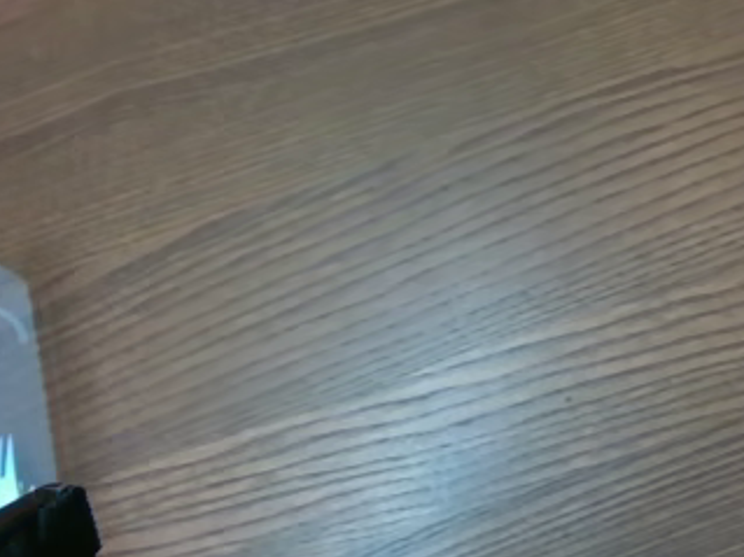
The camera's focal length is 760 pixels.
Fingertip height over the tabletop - 29.1 cm
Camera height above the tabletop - 39.2 cm
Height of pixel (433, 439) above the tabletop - 0.0 cm
